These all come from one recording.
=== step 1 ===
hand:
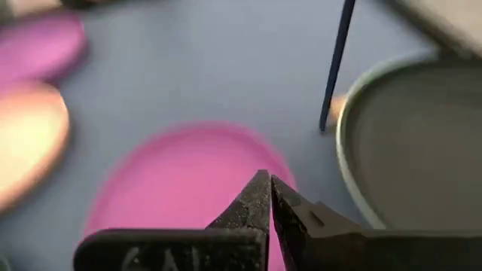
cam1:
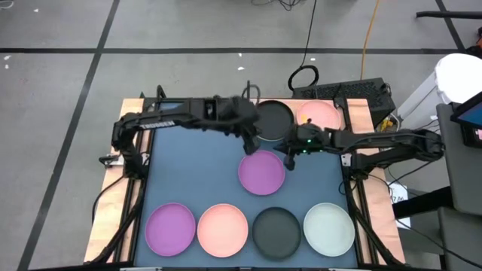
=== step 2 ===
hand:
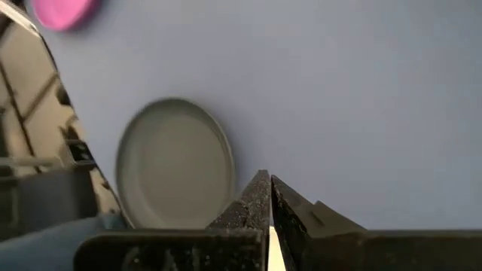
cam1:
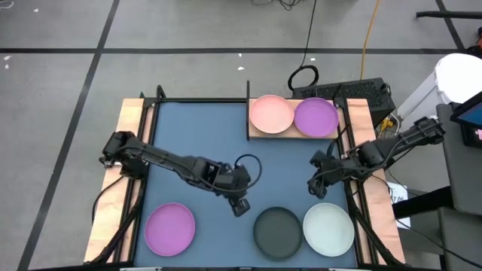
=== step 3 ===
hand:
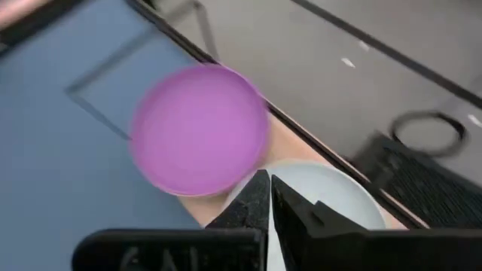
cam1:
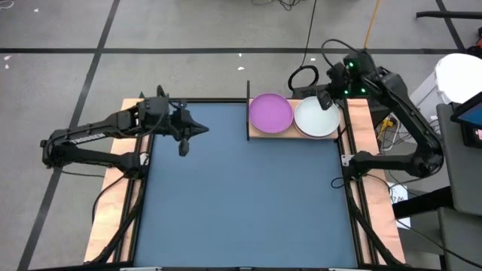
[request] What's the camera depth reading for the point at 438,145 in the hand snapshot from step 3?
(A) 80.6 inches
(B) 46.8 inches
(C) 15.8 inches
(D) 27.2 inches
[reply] (B)
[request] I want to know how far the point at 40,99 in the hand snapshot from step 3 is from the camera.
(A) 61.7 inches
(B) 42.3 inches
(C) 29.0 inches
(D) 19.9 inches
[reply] (D)
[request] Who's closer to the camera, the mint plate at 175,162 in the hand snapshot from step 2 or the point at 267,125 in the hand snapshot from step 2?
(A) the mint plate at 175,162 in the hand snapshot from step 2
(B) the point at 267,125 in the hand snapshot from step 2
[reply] (B)
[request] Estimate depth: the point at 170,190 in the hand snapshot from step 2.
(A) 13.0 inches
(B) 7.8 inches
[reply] (A)
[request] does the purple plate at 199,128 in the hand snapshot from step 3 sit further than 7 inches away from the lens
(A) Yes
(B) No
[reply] (A)
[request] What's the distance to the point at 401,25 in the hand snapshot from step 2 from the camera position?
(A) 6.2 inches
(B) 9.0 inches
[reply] (B)
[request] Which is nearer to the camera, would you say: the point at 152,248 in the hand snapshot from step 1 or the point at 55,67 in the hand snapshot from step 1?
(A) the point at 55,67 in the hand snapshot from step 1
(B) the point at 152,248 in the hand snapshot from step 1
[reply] (B)
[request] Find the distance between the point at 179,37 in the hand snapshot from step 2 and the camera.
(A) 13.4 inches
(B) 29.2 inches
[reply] (A)
